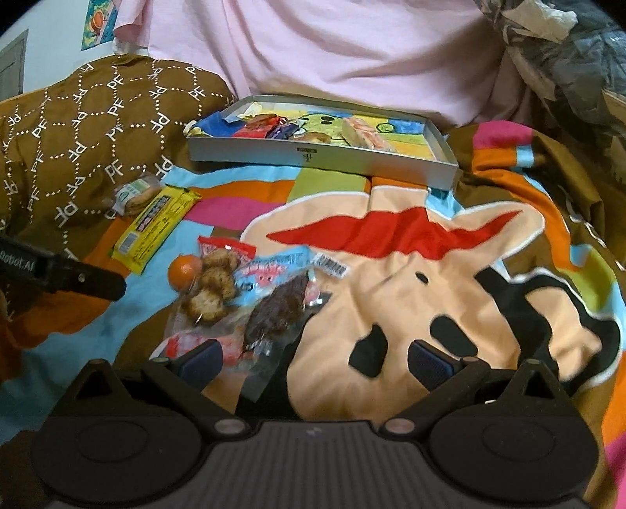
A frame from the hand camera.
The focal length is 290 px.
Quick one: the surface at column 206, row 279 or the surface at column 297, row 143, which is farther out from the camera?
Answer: The surface at column 297, row 143 is the farther one.
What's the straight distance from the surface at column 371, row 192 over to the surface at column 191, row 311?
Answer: approx 21.8 centimeters
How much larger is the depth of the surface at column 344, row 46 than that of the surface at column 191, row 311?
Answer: I'd say 21.5 centimeters.
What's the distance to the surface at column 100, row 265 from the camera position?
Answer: Roughly 23.9 centimeters from the viewpoint.
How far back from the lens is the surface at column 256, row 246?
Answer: Approximately 28.2 centimeters.
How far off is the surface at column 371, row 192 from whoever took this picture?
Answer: Close to 30.5 centimeters.
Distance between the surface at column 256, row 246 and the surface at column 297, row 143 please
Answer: Around 13.1 centimeters, point to point.
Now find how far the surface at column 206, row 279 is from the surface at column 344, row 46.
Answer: Approximately 48.6 centimeters.
